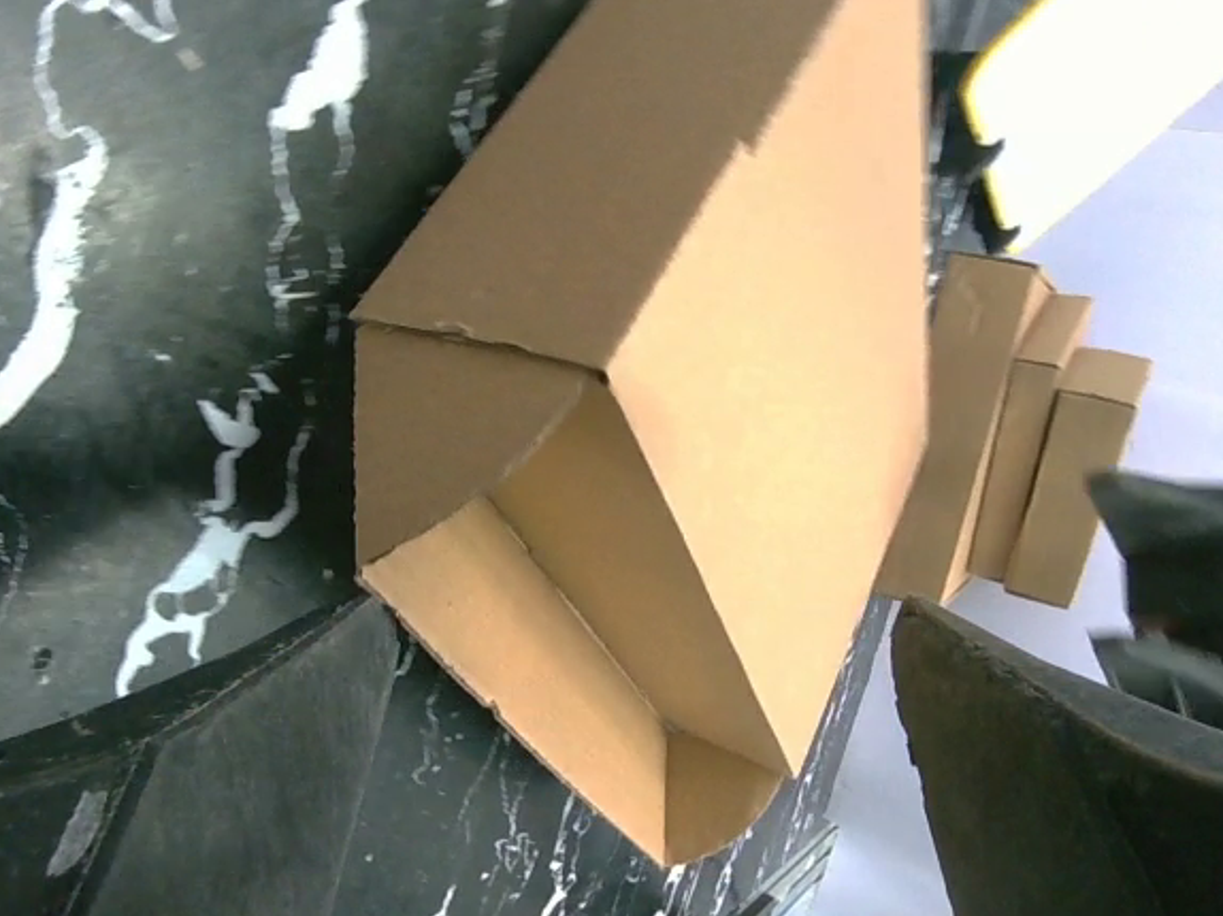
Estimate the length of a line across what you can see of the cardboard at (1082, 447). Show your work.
Actual size: about 19.8 cm
Edges: (1032, 597), (1114, 353)
Size in the image = sqrt((1114 - 1032)^2 + (597 - 353)^2) = 257 px
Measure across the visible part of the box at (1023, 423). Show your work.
Actual size: about 22.9 cm
Edges: (974, 574), (1065, 297)
Size in the image = sqrt((1065 - 974)^2 + (574 - 297)^2) = 292 px
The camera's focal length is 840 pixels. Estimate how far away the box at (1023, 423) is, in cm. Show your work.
Depth = focal length * actual size / size in the image = 840 * 22.9 / 292 = 65.9 cm
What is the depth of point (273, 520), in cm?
17.4
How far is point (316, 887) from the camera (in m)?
0.115
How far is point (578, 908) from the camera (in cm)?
36.5
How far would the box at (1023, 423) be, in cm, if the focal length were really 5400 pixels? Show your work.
Depth = focal length * actual size / size in the image = 5400 * 22.9 / 292 = 423.5 cm
